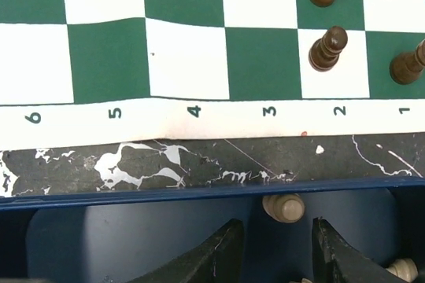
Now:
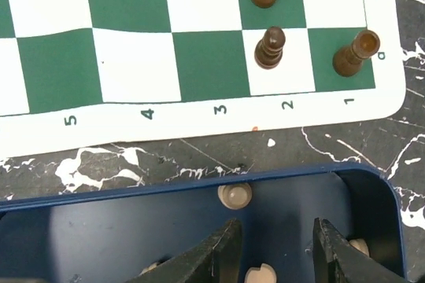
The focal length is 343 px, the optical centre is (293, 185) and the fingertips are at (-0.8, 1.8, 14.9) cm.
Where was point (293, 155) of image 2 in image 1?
[341, 164]
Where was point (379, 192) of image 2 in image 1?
out of view
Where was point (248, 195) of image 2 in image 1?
[302, 209]
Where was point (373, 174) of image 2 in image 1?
out of view
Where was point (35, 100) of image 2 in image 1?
[80, 89]
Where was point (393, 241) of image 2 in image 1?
out of view
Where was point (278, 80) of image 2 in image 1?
[332, 84]
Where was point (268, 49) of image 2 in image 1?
[328, 49]
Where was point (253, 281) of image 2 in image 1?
out of view
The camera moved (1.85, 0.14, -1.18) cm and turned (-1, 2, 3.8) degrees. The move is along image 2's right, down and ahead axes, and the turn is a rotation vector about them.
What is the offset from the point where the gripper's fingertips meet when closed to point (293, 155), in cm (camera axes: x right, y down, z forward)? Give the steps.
In image 1: (341, 164)
Lens distortion: small
Without the rotation = (341, 164) rotated by (1, -2, -3.8) degrees = (327, 155)
Disparity in x = 327 - 293 = 34 px
Pixels from centre = 327 - 293 = 34 px
Depth = (focal length * move right - pixels from centre * move ahead) / disparity = (343 * 1.85 - 34 * (-1.18)) / 34 = (634.55 - (-40.12)) / 34 = 674.67 / 34 = 19.8 cm
Right of the camera = (x - centre x) * depth / focal length = (293 - 293) * 19.8 / 343 = 0.0 cm
Down from the camera = (y - centre y) * depth / focal length = (155 - 185) * 19.8 / 343 = -1.7 cm
Offset = (right, down, depth) - fingertips = (0.0, -1.7, 19.8) - (-0.8, 1.8, 14.9) = (0.8, -3.5, 4.9) cm
Would the fingertips close on that exact spot? no
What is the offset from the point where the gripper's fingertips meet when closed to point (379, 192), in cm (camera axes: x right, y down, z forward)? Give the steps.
In image 1: out of view, so can't triangulate
Depth ≈ 15.6 cm
Right of the camera = (x - centre x) * depth / focal length = (379 - 293) * 15.6 / 343 = 3.9 cm
Down from the camera = (y - centre y) * depth / focal length = (192 - 185) * 15.6 / 343 = 0.3 cm
Offset = (right, down, depth) - fingertips = (3.9, 0.3, 15.6) - (-0.8, 1.8, 14.9) = (4.7, -1.5, 0.7) cm
Would the fingertips close on that exact spot? maybe
